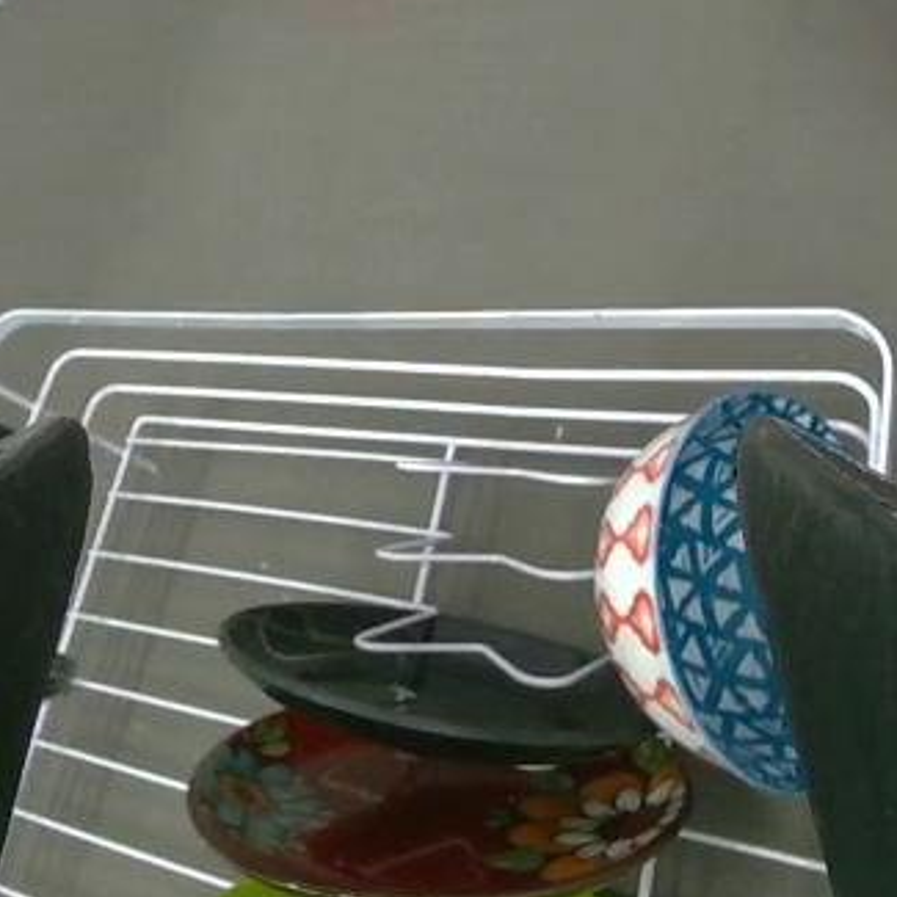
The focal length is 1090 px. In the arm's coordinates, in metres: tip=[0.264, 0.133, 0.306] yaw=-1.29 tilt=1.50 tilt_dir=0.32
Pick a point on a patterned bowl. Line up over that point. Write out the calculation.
Patterned bowl: pixel (680, 614)
Spot straight below the gripper: (732, 728)
Error right in the picture ≈ -0.005 m
Error up in the picture ≈ 0.025 m
Picture right, in the arm's axes = (cos(yaw), sin(yaw)) = (cos(-1.29), sin(-1.29)) = (0.277, -0.961)
Picture up, in the arm's axes = (-sin(yaw), cos(yaw)) = (0.961, 0.277)
Move = error right * picture right + error up * picture up = -0.005 * (0.277, -0.961) + 0.025 * (0.961, 0.277) = (0.023, 0.012) m
Target = tip + move = (0.264, 0.133) + (0.023, 0.012) = (0.287, 0.145) m
Length of the move = sqrt(0.023^2 + 0.012^2) = 0.026 m
Lined up before the move (within 0.02 m)? 0.026 >= 0.02, so no
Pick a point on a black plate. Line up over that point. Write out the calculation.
Black plate: pixel (448, 705)
Spot straight below the gripper: (732, 728)
Error right in the picture ≈ -0.086 m
Error up in the picture ≈ 0.016 m
Picture right, in the arm's axes = (cos(yaw), sin(yaw)) = (cos(-1.29), sin(-1.29)) = (0.277, -0.961)
Picture up, in the arm's axes = (-sin(yaw), cos(yaw)) = (0.961, 0.277)
Move = error right * picture right + error up * picture up = -0.086 * (0.277, -0.961) + 0.016 * (0.961, 0.277) = (-0.008, 0.087) m
Target = tip + move = (0.264, 0.133) + (-0.008, 0.087) = (0.256, 0.220) m
Length of the move = sqrt((-0.008)^2 + 0.087^2) = 0.087 m
Lined up before the move (within 0.02 m)? 0.087 >= 0.02, so no
